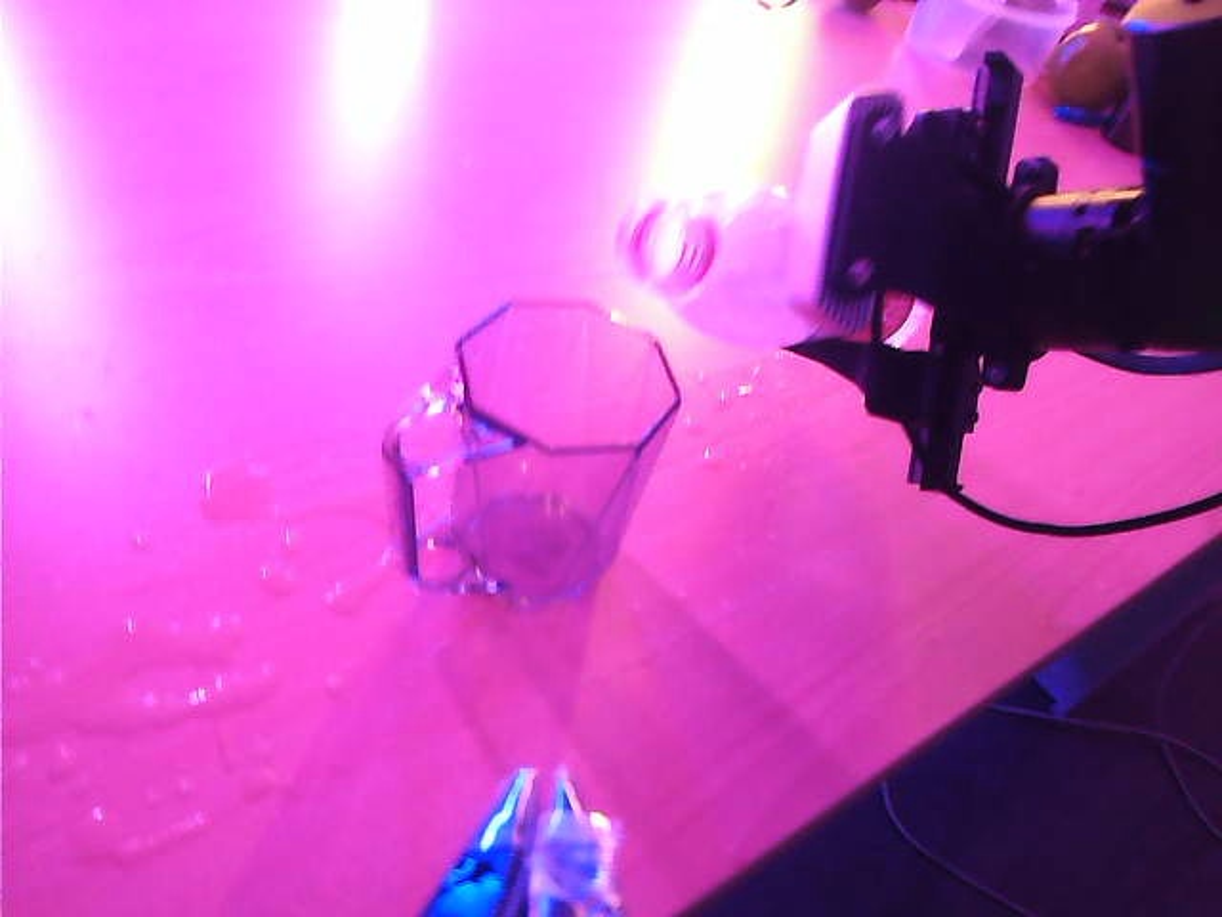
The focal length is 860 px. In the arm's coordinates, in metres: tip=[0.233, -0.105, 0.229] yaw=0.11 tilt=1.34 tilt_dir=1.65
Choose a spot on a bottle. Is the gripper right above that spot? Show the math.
Bottle: at (736, 270)
Going straight down, the gripper lands: below the image
Offset right in the image ~ 0.054 m
Offset up in the image ~ 0.231 m
Image right, in the arm's axes = (cos(yaw), sin(yaw)) = (cos(0.11), sin(0.11)) = (0.994, 0.110)
Image up, in the arm's axes = (-sin(yaw), cos(yaw)) = (-0.110, 0.994)
Move = offset right * image right + offset up * image up = 0.054 * (0.994, 0.110) + 0.231 * (-0.110, 0.994) = (0.028, 0.236) m
New position = tip + move = (0.233, -0.105) + (0.028, 0.236) = (0.261, 0.131) m
Length of the move = sqrt(0.028**2 + 0.236**2) = 0.238 m
Lined up (within 0.02 m)? 0.238 >= 0.02, so no
